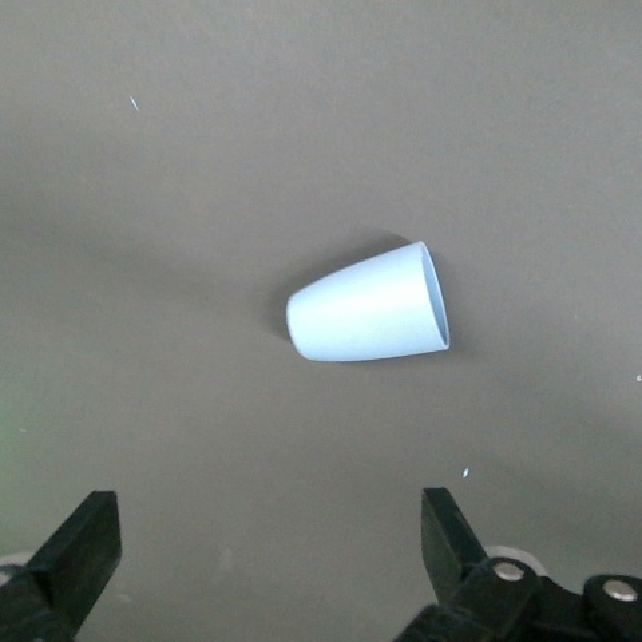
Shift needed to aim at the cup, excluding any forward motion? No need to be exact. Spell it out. right by fifty-eight millimetres, up by fifty-eight millimetres
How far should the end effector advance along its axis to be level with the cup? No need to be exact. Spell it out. one hundred ninety-one millimetres
